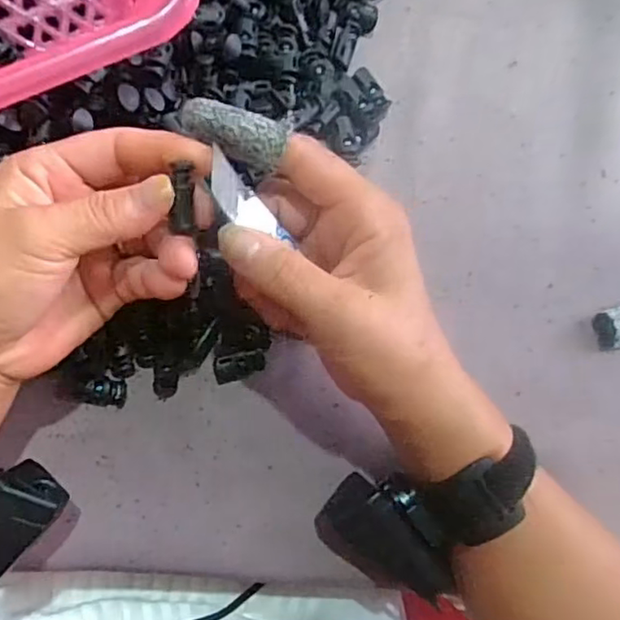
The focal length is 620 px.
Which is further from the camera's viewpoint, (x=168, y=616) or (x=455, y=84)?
(x=455, y=84)

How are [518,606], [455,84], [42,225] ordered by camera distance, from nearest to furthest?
[42,225] → [518,606] → [455,84]

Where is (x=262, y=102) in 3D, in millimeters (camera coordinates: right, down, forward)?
(-27, -105, 344)

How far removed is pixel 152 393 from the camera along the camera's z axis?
0.328 m

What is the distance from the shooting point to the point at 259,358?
33.7 cm

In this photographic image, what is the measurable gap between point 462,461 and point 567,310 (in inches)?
6.27

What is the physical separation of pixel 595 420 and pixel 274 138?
266 mm

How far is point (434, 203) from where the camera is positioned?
390 millimetres

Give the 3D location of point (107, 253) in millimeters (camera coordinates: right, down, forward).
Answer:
(-92, -23, 278)

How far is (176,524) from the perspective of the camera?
0.315 metres

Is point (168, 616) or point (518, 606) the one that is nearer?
point (518, 606)

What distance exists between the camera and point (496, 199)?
39.7 cm

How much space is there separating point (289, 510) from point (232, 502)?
32mm

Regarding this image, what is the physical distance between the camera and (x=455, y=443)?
276 mm

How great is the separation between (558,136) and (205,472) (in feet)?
0.978

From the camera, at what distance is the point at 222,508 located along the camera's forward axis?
0.324 meters

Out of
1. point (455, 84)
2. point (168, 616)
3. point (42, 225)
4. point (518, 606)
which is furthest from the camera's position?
point (455, 84)

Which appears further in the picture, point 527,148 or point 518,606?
point 527,148

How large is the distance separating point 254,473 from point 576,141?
287 mm

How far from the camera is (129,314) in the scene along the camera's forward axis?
32.3 centimetres

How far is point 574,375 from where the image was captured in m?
0.390

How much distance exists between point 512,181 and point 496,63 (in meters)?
0.076

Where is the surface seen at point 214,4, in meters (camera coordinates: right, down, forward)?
(-0.054, -0.160, 0.358)
